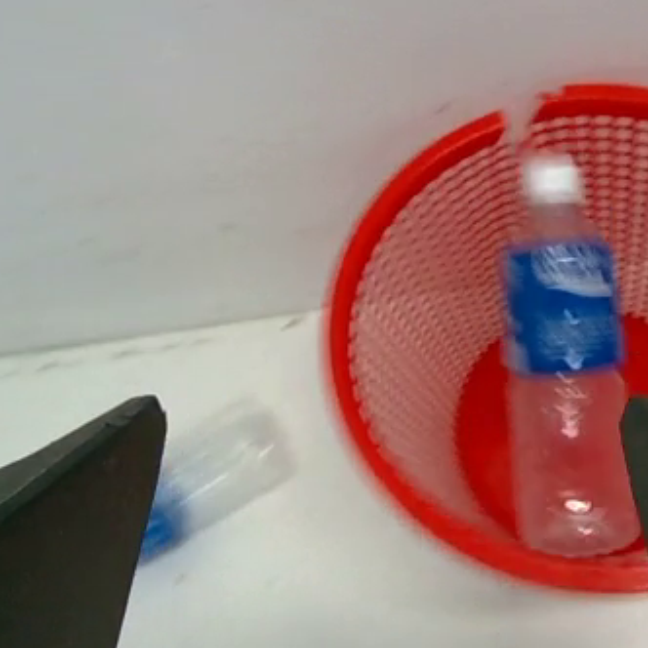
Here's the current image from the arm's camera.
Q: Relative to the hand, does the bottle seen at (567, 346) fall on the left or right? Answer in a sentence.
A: The bottle seen at (567, 346) lies to the gripper's right.
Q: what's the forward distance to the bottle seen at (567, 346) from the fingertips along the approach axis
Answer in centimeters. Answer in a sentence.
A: The gripper's remaining advance to be level with the bottle seen at (567, 346) is 17 centimeters.
